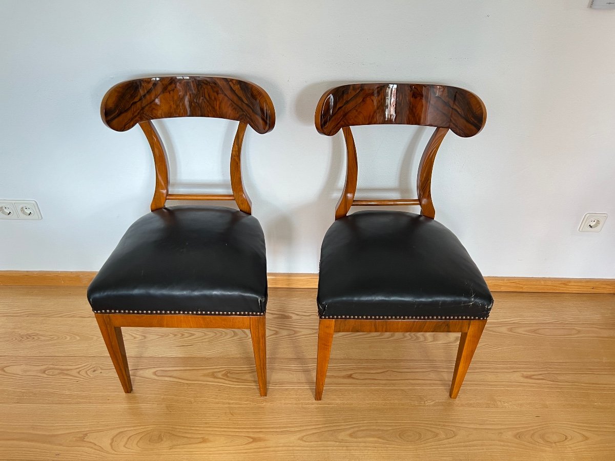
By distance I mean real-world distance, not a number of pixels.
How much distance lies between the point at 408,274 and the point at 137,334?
104 cm

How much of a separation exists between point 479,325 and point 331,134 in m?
0.68

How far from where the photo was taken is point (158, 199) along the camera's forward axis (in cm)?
135

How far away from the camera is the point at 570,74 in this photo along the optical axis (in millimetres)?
1270

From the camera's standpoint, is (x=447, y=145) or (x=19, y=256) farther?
(x=19, y=256)

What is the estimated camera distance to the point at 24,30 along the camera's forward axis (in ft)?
3.95

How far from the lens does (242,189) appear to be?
135 centimetres

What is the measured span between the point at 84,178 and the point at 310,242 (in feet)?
2.80

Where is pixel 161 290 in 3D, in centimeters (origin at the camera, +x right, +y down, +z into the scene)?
(-37, 15, 106)

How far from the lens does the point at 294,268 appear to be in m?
1.72

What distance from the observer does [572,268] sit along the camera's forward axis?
172cm

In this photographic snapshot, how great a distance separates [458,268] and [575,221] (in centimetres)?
78

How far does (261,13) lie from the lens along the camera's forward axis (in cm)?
118

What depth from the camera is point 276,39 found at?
121 cm

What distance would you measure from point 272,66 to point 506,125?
2.55 feet

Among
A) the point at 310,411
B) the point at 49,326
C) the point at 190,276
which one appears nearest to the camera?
the point at 190,276

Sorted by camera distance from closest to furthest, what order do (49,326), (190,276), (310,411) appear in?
(190,276)
(310,411)
(49,326)

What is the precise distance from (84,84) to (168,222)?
51cm

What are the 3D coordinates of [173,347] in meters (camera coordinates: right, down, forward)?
(-0.48, 0.42, 1.49)

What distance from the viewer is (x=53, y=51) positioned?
1236 mm

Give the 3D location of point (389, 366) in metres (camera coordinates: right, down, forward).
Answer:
(0.28, 0.47, 1.44)

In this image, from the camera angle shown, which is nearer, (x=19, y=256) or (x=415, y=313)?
(x=415, y=313)

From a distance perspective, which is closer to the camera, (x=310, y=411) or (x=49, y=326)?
(x=310, y=411)
